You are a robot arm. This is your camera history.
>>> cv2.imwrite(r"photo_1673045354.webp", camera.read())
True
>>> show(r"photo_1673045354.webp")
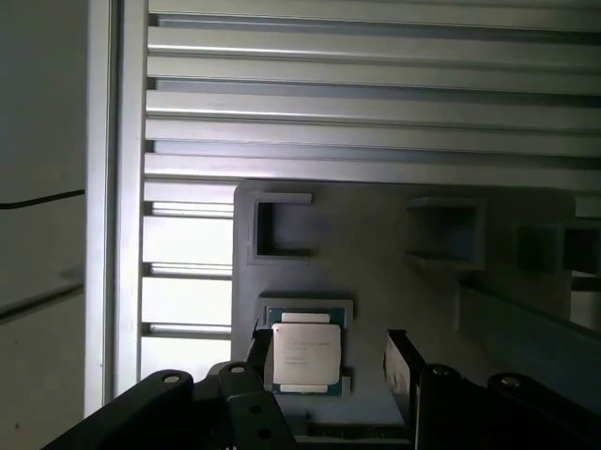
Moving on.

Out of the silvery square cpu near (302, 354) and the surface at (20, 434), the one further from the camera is the surface at (20, 434).
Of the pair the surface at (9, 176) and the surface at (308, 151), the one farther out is the surface at (9, 176).
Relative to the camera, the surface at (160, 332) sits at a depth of twenty-four centimetres.
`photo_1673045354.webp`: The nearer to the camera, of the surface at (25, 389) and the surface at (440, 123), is the surface at (440, 123).
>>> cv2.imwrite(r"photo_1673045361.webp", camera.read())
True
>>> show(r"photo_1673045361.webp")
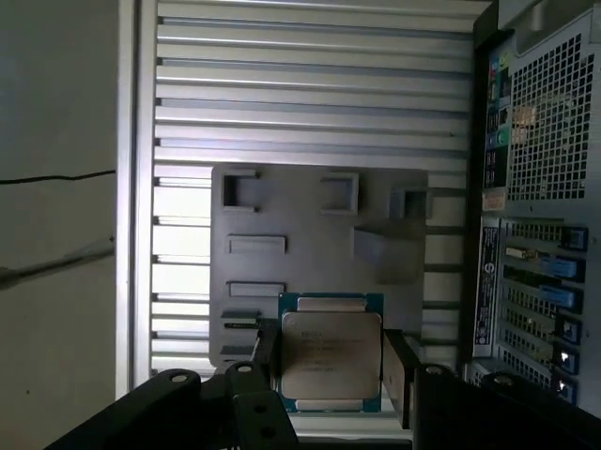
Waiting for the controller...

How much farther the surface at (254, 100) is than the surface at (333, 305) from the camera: twenty-one centimetres.
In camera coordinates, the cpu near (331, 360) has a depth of sixteen centimetres.
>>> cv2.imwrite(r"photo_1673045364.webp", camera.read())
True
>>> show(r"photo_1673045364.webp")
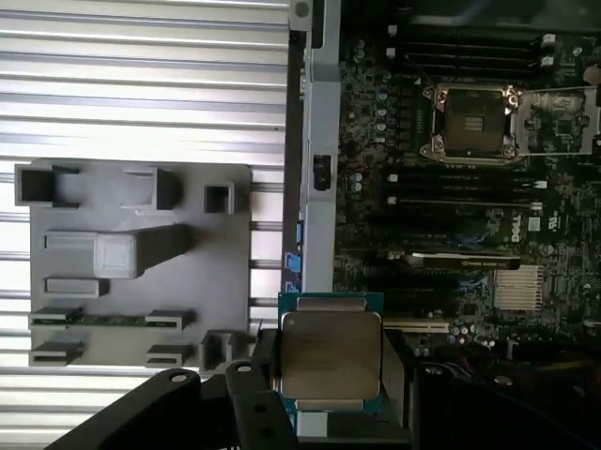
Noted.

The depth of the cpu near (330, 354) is sixteen centimetres.
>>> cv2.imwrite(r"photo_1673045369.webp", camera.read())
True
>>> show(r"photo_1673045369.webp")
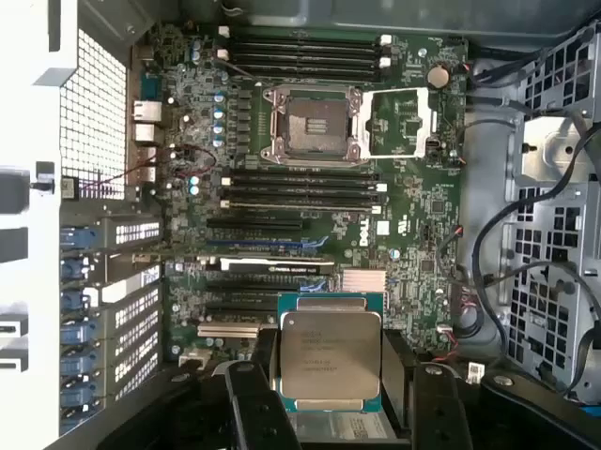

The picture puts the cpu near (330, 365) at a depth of sixteen centimetres.
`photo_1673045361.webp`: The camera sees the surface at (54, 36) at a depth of one hundred fifteen centimetres.
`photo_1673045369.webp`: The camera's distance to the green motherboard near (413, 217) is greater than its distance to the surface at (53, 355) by sixteen centimetres.
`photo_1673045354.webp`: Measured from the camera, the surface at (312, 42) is twenty-three centimetres away.
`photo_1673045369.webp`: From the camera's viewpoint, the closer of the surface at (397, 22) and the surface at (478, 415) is the surface at (478, 415).
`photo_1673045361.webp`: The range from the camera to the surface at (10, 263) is one hundred eighteen centimetres.
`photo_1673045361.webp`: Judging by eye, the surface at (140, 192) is thirty-seven centimetres from the camera.
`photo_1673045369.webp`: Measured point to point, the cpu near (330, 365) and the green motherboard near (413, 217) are twenty-four centimetres apart.
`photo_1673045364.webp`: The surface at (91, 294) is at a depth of thirty-six centimetres.
